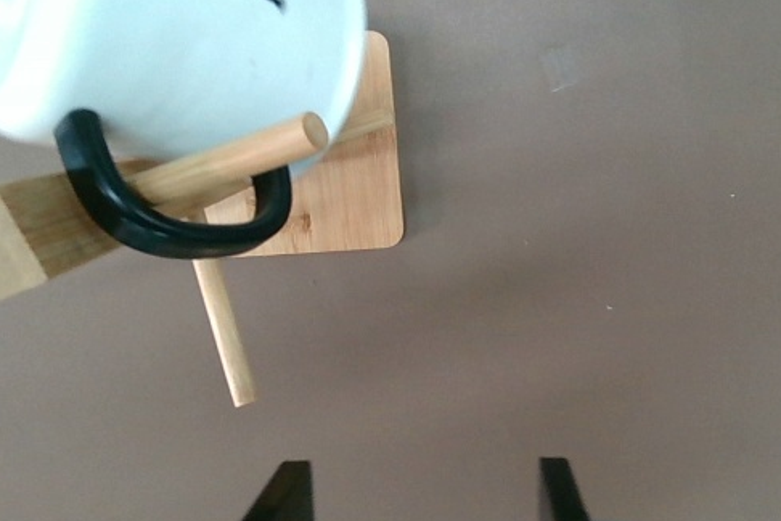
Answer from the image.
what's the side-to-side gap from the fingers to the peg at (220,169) Left: 2.0in.
